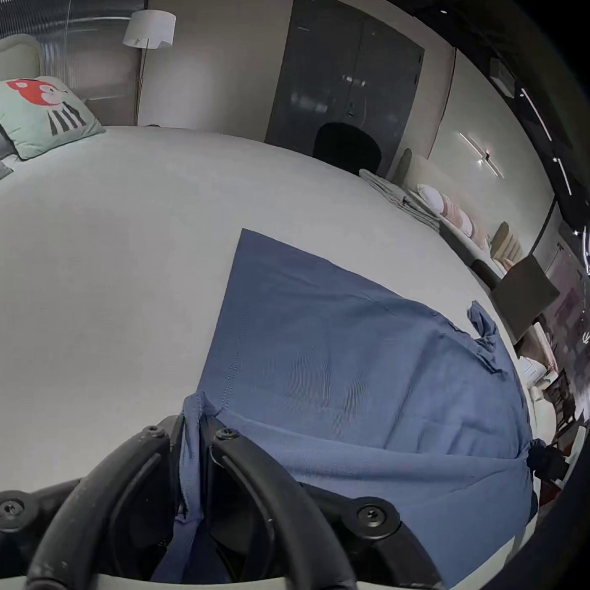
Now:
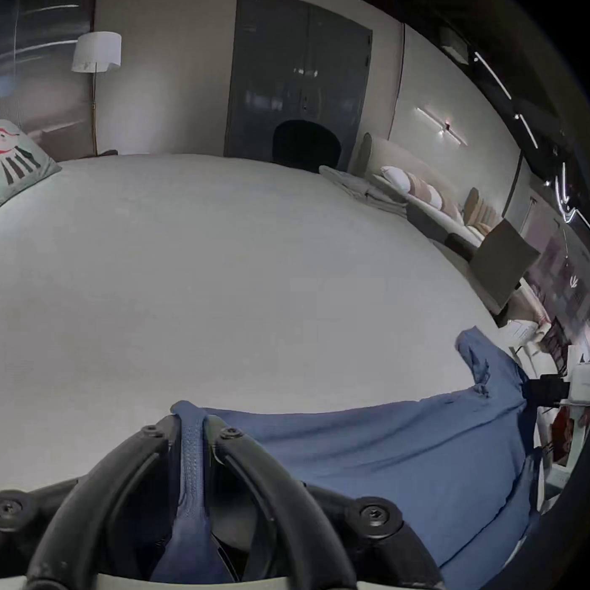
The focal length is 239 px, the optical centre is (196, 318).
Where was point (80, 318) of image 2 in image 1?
[122, 242]
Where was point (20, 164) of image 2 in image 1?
[66, 119]
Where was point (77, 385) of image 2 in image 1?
[111, 300]
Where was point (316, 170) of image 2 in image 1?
[355, 172]
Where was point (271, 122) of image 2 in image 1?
[314, 122]
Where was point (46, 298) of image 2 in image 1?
[85, 224]
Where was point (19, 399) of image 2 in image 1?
[40, 309]
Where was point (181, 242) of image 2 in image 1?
[229, 198]
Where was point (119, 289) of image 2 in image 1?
[165, 224]
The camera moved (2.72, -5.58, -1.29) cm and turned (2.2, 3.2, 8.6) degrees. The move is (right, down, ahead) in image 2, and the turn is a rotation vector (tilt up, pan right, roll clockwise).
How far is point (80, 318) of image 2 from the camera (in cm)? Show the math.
In image 1: (122, 242)
Lens distortion: too large to triangulate
Depth by eye ≈ 24.0 cm
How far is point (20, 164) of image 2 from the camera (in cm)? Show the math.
In image 1: (66, 119)
Lens distortion: too large to triangulate
Depth by eye ≈ 55.4 cm
